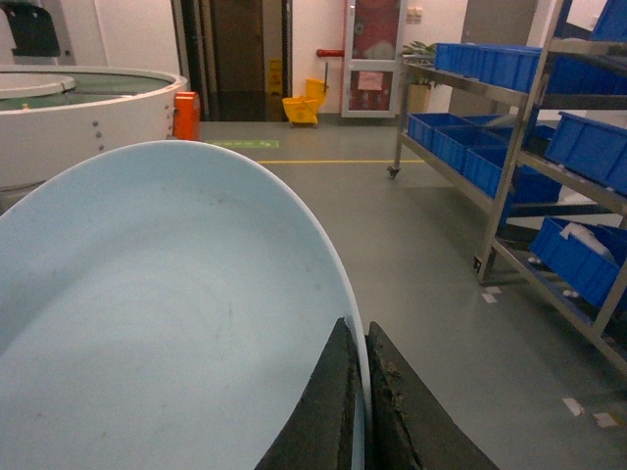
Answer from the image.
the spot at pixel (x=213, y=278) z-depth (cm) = 13.1
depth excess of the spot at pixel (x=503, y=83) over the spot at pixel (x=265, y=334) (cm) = 170.7
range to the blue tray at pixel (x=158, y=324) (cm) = 13.1
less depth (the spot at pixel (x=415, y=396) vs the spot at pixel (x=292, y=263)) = spot at pixel (x=415, y=396)
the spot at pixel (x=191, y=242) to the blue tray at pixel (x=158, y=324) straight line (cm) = 3.0
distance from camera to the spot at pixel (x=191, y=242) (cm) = 13.9
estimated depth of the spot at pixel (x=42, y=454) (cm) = 11.9
